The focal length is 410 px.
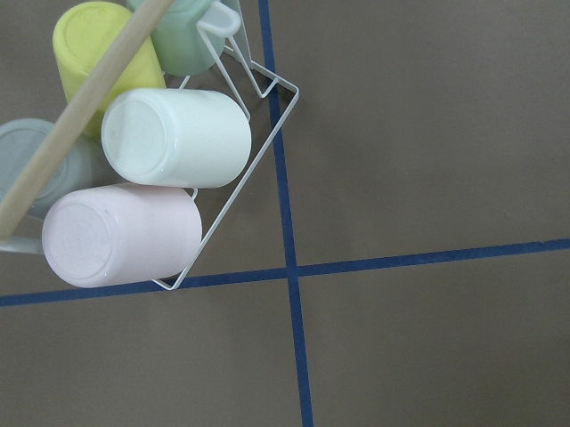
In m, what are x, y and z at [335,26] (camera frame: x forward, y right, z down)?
(0.419, 0.050, -0.192)

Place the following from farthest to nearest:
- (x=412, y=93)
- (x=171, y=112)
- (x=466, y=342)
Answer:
1. (x=412, y=93)
2. (x=466, y=342)
3. (x=171, y=112)

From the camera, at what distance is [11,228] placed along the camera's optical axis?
0.234 meters

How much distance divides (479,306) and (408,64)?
0.243 m

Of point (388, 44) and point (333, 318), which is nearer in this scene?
point (333, 318)

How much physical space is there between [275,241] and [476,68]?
10.27 inches

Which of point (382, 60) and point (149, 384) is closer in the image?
point (149, 384)

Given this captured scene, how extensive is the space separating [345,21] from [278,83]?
0.094 metres

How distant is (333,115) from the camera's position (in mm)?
408

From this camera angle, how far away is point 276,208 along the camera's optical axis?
1.309 ft

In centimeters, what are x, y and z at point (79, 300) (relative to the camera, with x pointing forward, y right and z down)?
(39.5, -19.7, 8.1)

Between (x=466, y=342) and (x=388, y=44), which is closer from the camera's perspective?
(x=466, y=342)

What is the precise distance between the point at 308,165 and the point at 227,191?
0.083m

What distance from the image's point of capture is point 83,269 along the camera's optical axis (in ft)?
0.777

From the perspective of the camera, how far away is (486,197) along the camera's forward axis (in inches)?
15.48

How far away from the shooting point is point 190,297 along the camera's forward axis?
39.2 cm

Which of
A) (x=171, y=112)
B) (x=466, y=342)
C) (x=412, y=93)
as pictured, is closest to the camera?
(x=171, y=112)

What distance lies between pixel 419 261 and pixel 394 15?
0.247 metres

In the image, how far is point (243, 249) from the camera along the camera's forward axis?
0.396 meters

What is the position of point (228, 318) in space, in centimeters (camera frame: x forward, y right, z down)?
(38.8, -5.3, 9.7)

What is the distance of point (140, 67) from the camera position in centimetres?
26.1

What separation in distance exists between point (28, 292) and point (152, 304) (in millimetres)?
123

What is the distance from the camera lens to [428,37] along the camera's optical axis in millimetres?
414
